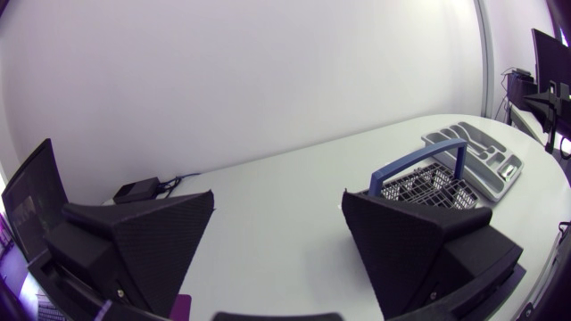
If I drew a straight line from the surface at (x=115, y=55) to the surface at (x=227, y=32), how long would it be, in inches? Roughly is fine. 19 in
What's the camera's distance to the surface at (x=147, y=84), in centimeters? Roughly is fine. 65 cm
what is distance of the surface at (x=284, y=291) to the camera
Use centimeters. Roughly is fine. 31 cm
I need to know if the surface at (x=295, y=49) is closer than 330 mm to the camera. no
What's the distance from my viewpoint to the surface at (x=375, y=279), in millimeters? 66 mm
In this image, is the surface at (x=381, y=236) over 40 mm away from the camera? yes
